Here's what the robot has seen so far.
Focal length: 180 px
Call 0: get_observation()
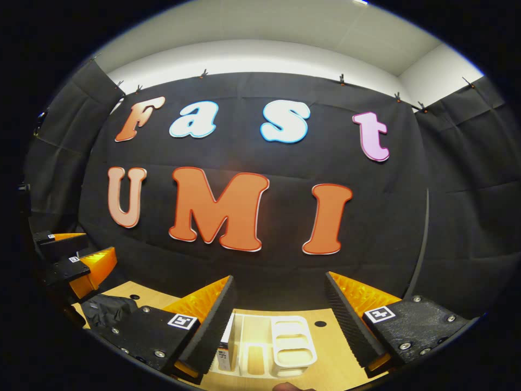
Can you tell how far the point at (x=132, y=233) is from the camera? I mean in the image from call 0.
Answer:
Approx. 62.9 centimeters.
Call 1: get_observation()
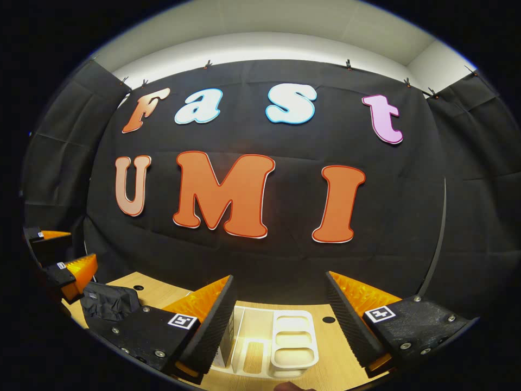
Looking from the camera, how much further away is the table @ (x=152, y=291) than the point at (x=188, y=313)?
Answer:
Approx. 50.5 centimeters.
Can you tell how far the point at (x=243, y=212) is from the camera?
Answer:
Approx. 58.2 centimeters.
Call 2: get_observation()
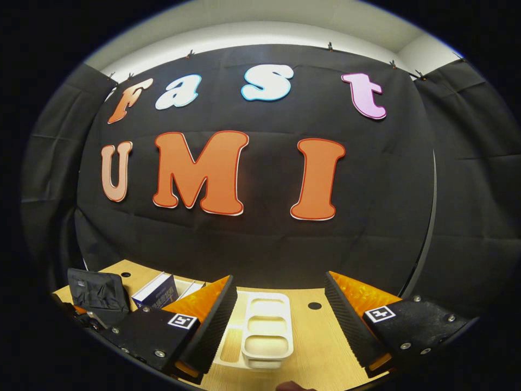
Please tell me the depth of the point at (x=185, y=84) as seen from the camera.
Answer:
Approx. 56.0 centimeters.
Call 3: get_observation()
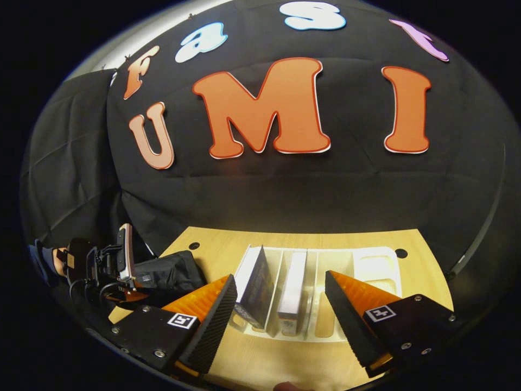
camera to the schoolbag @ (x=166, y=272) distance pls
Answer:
Approx. 46.4 centimeters.
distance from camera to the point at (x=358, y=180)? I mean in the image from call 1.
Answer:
Approx. 53.4 centimeters.
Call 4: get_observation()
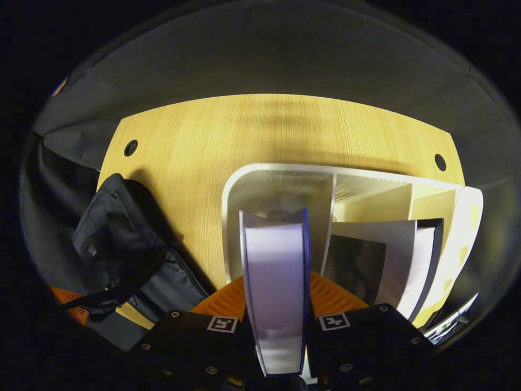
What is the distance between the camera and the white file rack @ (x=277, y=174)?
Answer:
Approx. 14.4 centimeters.
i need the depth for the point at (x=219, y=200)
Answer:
Approx. 32.3 centimeters.
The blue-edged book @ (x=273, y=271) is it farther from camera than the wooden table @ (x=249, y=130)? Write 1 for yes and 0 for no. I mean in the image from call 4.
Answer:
0
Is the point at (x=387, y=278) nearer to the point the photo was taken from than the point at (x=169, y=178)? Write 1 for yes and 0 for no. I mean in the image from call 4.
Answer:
1
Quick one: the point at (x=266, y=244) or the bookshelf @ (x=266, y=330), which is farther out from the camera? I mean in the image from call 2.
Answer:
The point at (x=266, y=244).
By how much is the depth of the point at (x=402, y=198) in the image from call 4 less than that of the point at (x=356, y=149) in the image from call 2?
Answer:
38.6 centimeters.
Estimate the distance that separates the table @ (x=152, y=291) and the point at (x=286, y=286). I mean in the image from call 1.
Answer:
Approx. 61.9 centimeters.
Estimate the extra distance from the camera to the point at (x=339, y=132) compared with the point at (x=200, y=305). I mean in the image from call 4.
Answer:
Approx. 23.1 centimeters.
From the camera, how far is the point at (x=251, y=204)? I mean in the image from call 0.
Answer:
Approx. 60.4 centimeters.
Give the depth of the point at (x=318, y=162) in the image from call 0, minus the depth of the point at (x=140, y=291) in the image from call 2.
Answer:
36.7 centimeters.
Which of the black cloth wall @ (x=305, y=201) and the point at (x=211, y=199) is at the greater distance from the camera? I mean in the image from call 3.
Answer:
The point at (x=211, y=199).
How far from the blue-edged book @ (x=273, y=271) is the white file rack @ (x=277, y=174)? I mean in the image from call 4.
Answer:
Approx. 8.7 centimeters.
